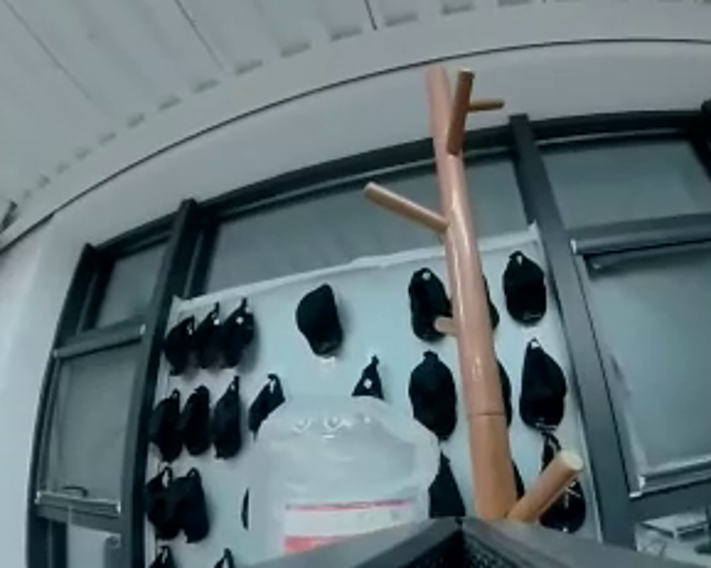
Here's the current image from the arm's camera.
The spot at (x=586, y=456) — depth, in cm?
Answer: I'd estimate 79.3 cm.
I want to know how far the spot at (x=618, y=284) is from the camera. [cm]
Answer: I'd say 99.8 cm.
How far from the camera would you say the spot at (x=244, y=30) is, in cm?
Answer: It's 150.5 cm away.
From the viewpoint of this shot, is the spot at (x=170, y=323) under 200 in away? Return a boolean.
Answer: true
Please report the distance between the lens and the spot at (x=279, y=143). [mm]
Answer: Somewhere near 1698 mm.
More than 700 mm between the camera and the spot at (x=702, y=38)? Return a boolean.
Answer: true
